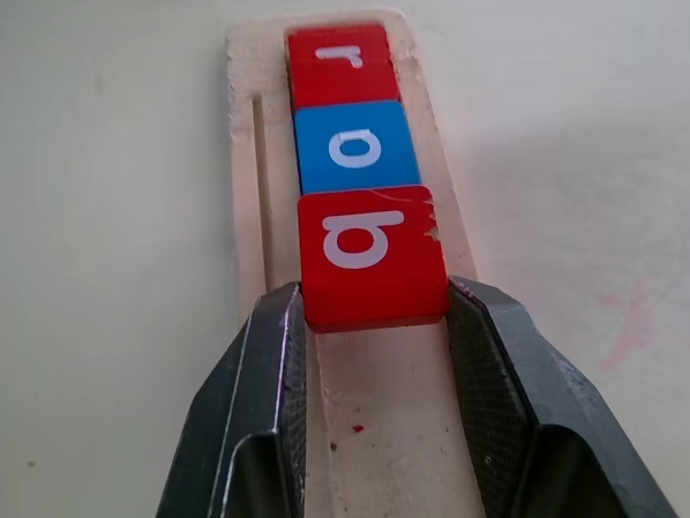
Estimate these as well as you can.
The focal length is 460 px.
Please estimate how far point (582,171) lies from point (492,51). (in centimetres) Answer: roughly 4.8 cm
Camera distance of point (261,195) (centimetres)? Answer: Its depth is about 12.6 cm.
Depth-wise, which is further back, point (265,66) or point (458,460)? Answer: Point (265,66), I'd say.
Which of the two, point (492,51) or point (297,328), is further from the camera? Answer: Point (492,51) lies farther out.
